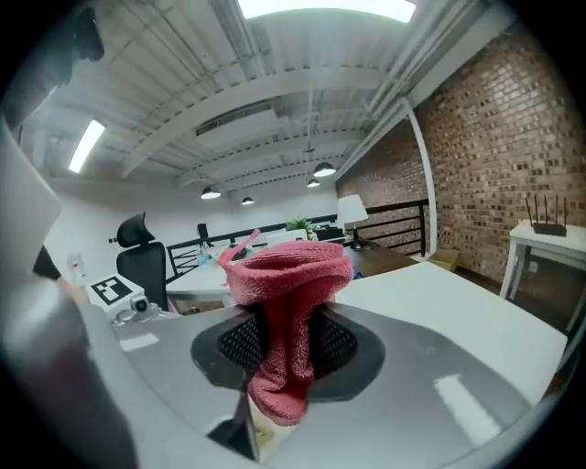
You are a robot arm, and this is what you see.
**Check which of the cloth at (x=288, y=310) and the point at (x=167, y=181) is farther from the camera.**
point at (x=167, y=181)

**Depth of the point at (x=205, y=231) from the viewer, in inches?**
119.8

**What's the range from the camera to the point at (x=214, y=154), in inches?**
116.3

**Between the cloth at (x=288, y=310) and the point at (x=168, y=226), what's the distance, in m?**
4.489

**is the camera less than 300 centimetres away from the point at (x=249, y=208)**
no

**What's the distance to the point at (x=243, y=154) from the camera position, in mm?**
3137

